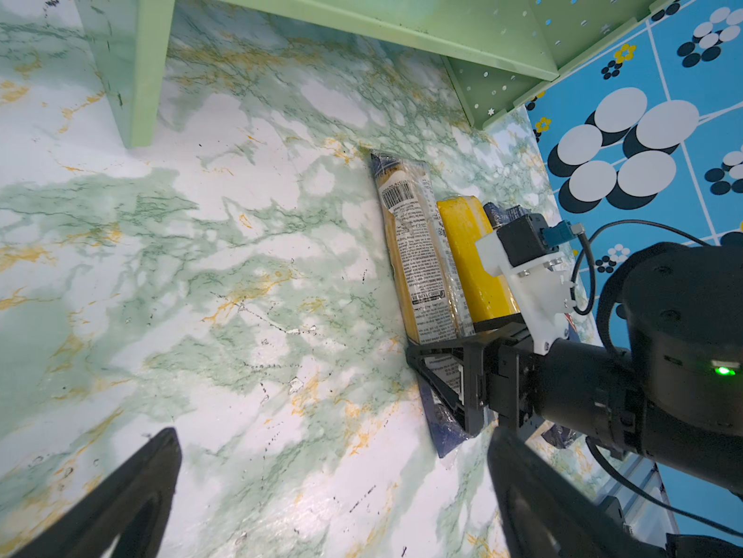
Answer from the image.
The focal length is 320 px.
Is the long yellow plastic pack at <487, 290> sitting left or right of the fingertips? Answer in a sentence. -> Relative to the gripper, the long yellow plastic pack at <487, 290> is on the right.
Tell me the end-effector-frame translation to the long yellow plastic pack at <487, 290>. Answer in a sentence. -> The hand-frame displacement from the fingertips to the long yellow plastic pack at <487, 290> is 0.181 m to the right, 0.097 m down and 0.245 m forward.
